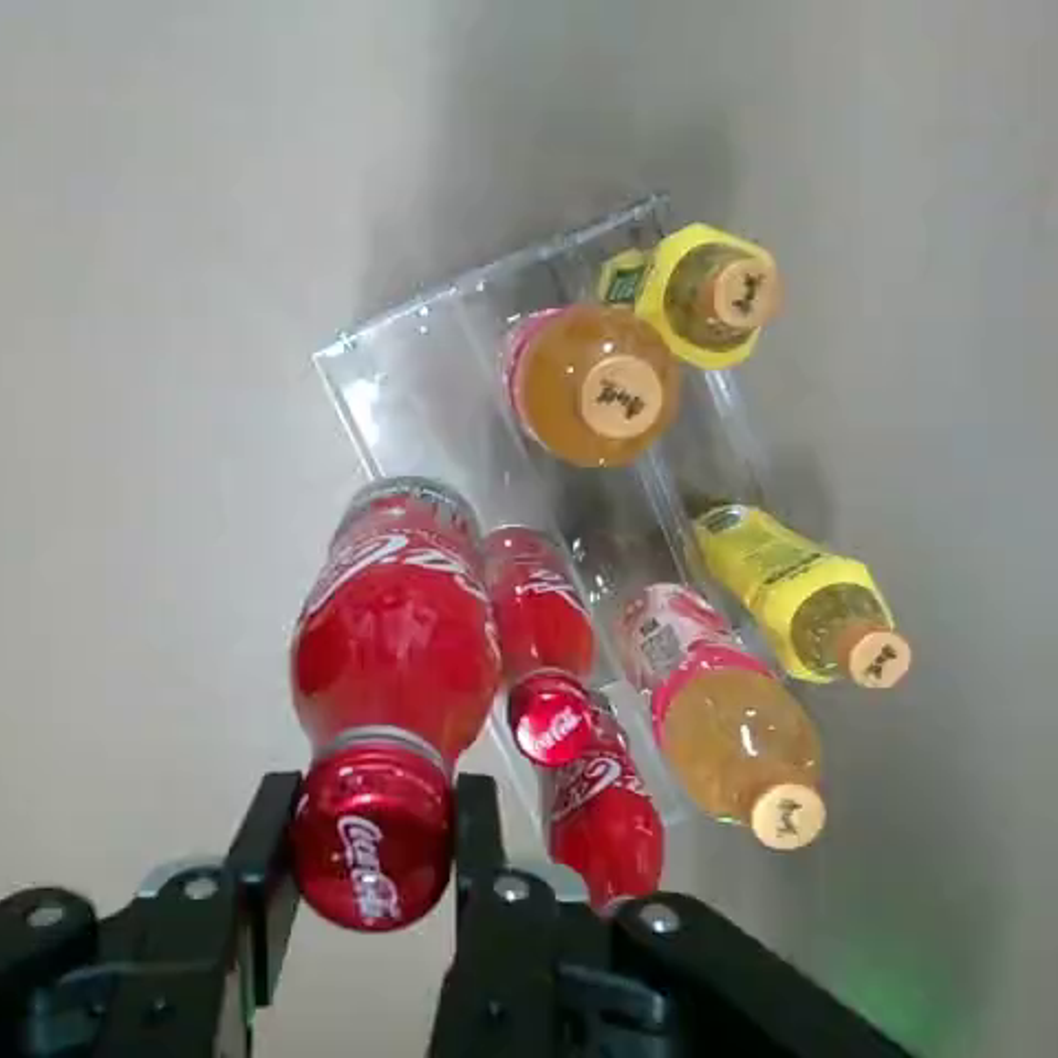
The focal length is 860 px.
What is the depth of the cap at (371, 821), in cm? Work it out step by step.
Real size ≈ 3.1 cm
Edges: (371, 737), (371, 931)
Size in pixels = 931 - 737 = 194 px
Distance = focal length * real size / size in pixels = 860 * 3.1 / 194 = 13.7 cm
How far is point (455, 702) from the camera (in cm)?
17.8
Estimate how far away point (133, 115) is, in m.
0.552
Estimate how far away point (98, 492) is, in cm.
61.5
